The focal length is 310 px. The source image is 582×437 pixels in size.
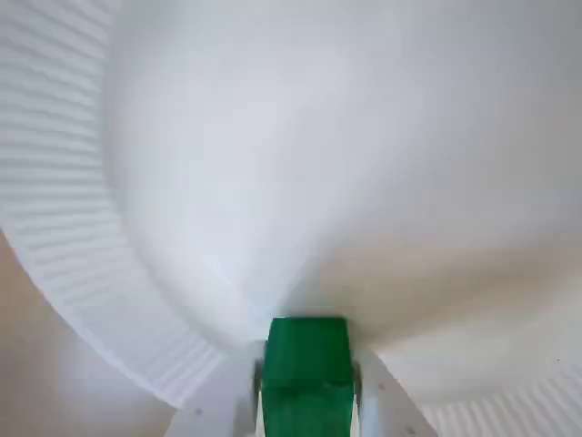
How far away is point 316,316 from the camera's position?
0.113 m

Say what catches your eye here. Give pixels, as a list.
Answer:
- green block (307,364)

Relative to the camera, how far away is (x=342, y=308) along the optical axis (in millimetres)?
110
